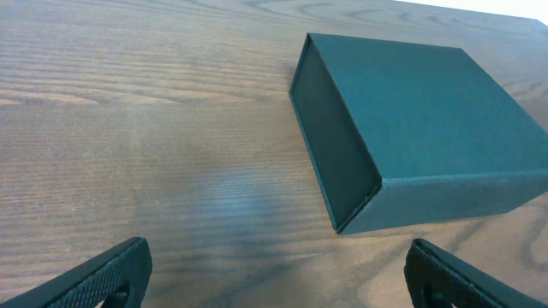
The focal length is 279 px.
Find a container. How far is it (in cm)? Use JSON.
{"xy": [419, 129], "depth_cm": 21.9}
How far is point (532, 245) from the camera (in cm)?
27.7
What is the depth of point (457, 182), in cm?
19.9
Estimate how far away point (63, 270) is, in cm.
17.9
